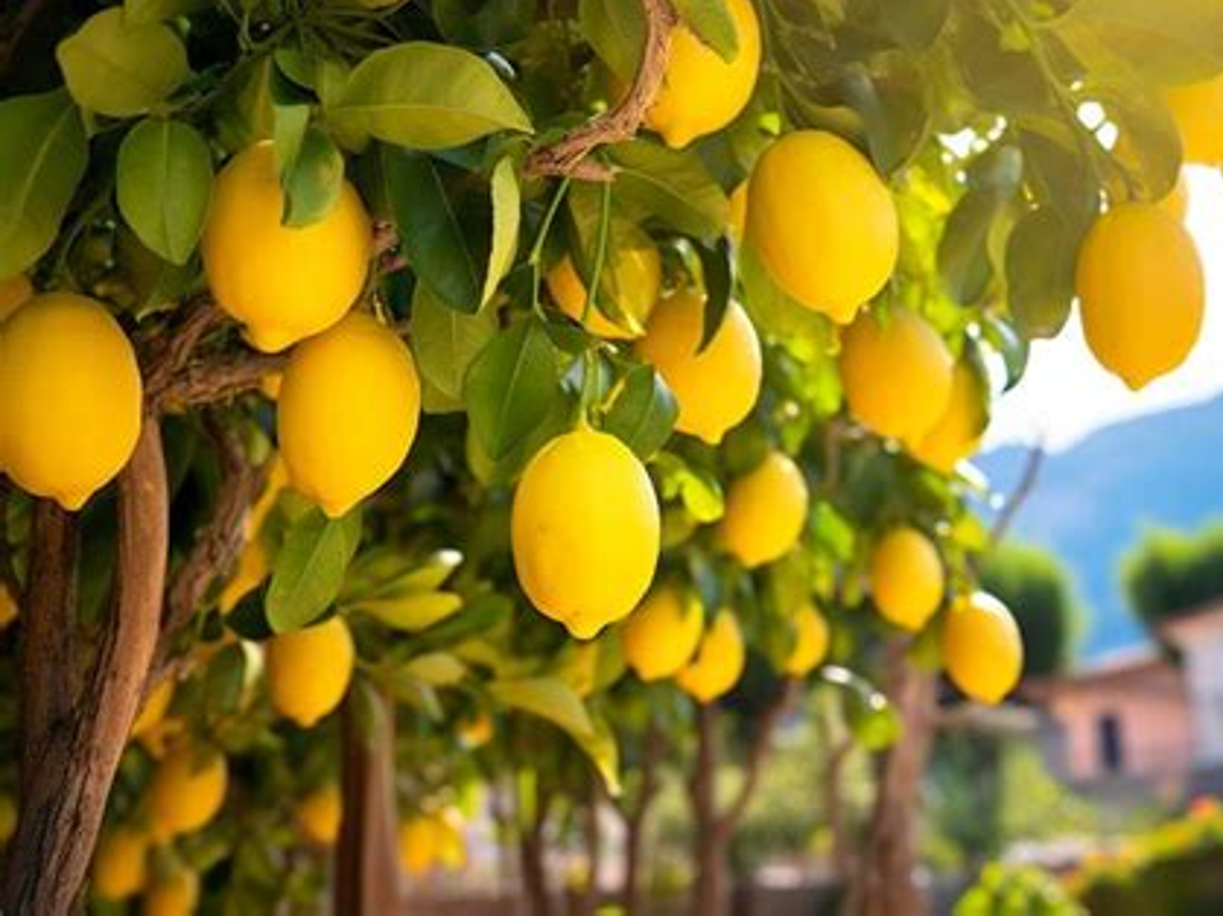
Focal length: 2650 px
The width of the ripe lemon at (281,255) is 0.069 metres.
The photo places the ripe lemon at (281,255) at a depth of 1.041 metres.
